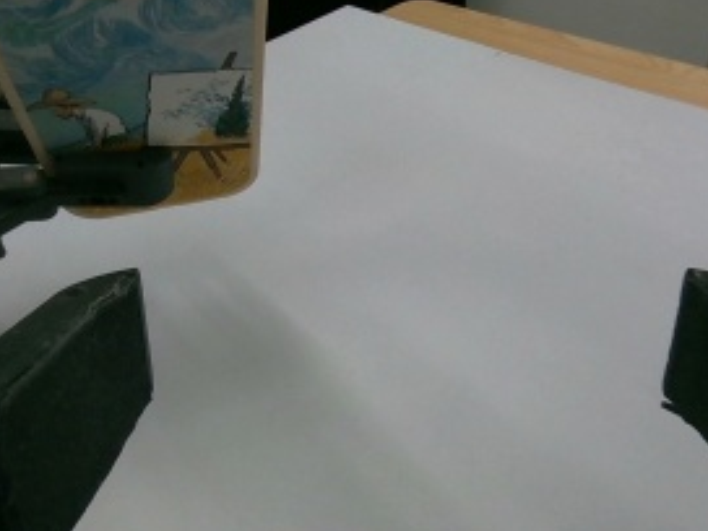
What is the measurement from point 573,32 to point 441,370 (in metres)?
1.541

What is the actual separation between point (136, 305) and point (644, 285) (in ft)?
0.829

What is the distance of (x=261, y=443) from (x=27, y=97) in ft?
0.507

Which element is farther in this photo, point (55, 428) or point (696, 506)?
point (696, 506)

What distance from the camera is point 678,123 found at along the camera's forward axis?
0.362m

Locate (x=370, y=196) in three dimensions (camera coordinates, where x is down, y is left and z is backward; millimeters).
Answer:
(-42, -10, -347)

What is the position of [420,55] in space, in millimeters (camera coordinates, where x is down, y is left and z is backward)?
(-179, -57, -478)

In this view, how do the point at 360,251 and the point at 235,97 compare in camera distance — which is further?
the point at 360,251

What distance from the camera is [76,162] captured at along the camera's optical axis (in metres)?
0.199

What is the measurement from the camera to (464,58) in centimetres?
46.3

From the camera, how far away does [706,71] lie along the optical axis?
43.9 centimetres

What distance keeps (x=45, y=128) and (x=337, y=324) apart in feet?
0.495

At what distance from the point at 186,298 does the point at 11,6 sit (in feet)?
0.592

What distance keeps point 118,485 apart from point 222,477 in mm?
44

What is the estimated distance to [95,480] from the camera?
3.02 inches

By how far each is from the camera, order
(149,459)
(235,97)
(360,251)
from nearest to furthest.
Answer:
(235,97) < (149,459) < (360,251)

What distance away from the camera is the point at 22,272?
1.108 feet

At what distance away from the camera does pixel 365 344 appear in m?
0.266

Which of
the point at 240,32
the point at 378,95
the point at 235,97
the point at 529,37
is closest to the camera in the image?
the point at 240,32

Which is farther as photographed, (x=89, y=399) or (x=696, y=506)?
(x=696, y=506)

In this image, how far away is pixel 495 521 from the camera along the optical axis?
0.202 meters

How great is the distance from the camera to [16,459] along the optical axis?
62 millimetres

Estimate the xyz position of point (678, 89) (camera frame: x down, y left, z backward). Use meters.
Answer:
(-0.134, -0.247, -0.425)
